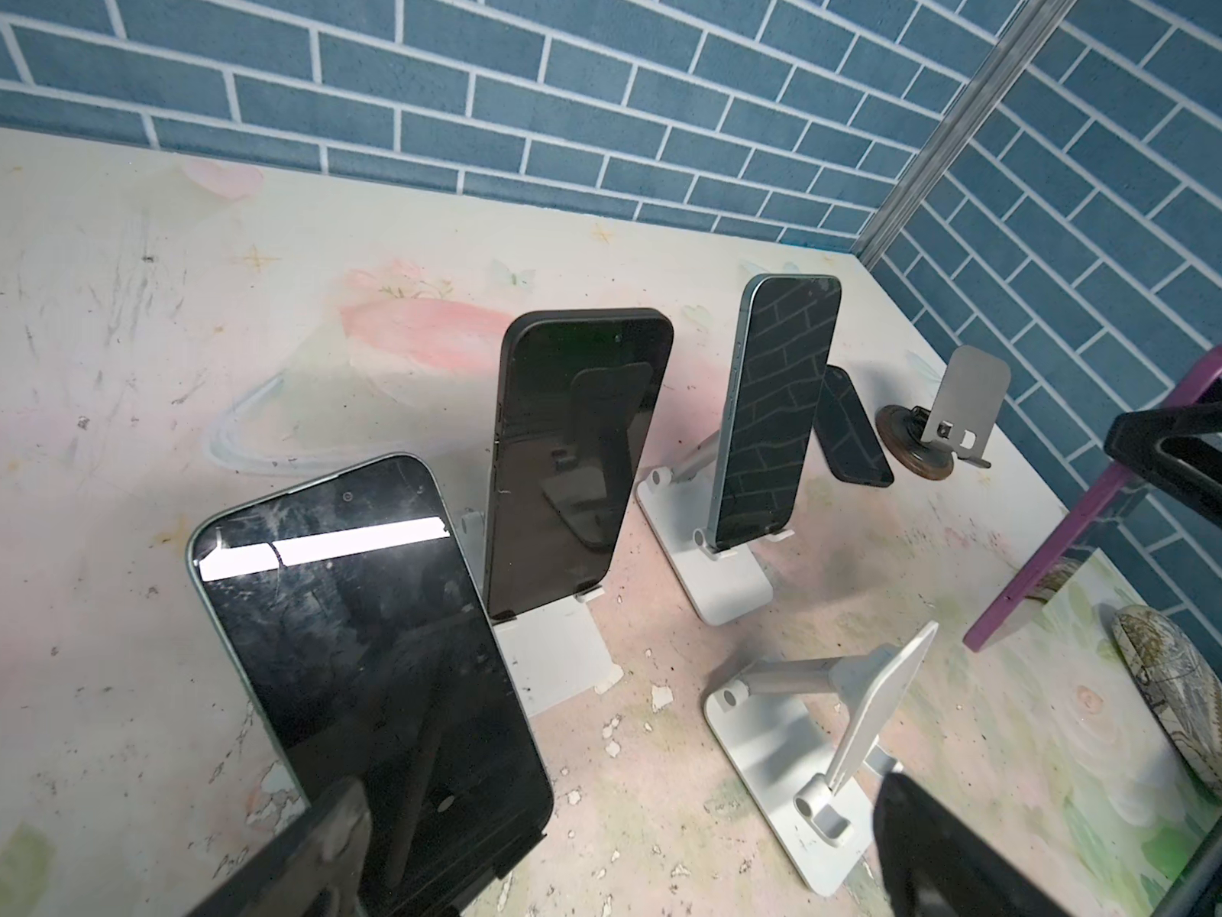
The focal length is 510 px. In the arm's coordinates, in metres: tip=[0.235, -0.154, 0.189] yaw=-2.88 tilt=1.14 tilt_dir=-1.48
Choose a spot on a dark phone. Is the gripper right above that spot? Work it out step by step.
Dark phone: pixel (583, 361)
Where the gripper would land: (496, 858)
Offset right in the image: about -0.004 m
Offset up in the image: about 0.136 m
Image right, in the arm's axes = (cos(yaw), sin(yaw)) = (cos(-2.88), sin(-2.88)) = (-0.966, -0.259)
Image up, in the arm's axes = (-sin(yaw), cos(yaw)) = (0.259, -0.966)
Move = offset right * image right + offset up * image up = -0.004 * (-0.966, -0.259) + 0.136 * (0.259, -0.966) = (0.039, -0.130) m
Goal = tip + move = (0.235, -0.154) + (0.039, -0.130) = (0.274, -0.284) m
Distance to move = sqrt(0.039^2 + (-0.130)^2) = 0.136 m
Lined up (within 0.02 m)? 0.136 >= 0.02, so no
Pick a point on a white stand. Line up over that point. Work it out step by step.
White stand: pixel (777, 724)
Where the gripper would land: (496, 858)
Offset right in the image: about 0.177 m
Offset up in the image: about 0.073 m
Image right, in the arm's axes = (cos(yaw), sin(yaw)) = (cos(-2.88), sin(-2.88)) = (-0.966, -0.259)
Image up, in the arm's axes = (-sin(yaw), cos(yaw)) = (0.259, -0.966)
Move = offset right * image right + offset up * image up = 0.177 * (-0.966, -0.259) + 0.073 * (0.259, -0.966) = (-0.152, -0.116) m
Goal = tip + move = (0.235, -0.154) + (-0.152, -0.116) = (0.083, -0.270) m
Distance to move = sqrt((-0.152)^2 + (-0.116)^2) = 0.191 m
Lined up before moving (within 0.02 m)? 0.191 >= 0.02, so no
